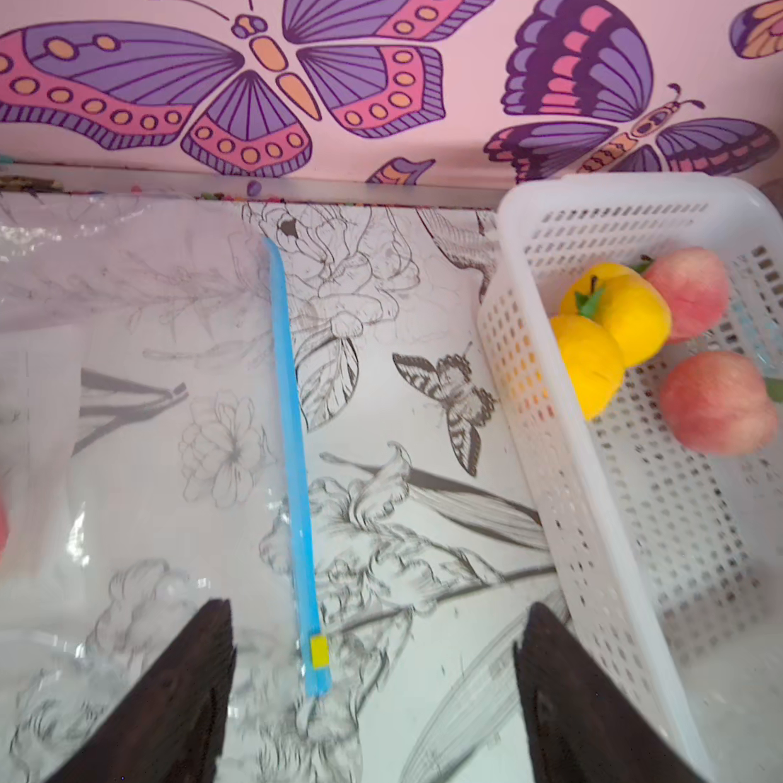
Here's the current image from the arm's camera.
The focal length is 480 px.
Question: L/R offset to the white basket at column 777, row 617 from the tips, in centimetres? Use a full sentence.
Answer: The lateral move that lines the hand up with the white basket at column 777, row 617 is 30.9 cm right.

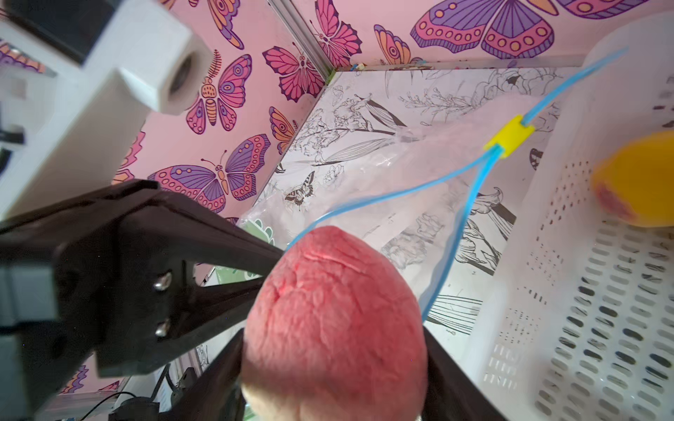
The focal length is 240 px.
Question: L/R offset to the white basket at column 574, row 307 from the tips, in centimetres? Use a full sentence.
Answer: The lateral move that lines the hand up with the white basket at column 574, row 307 is 22.3 cm right.

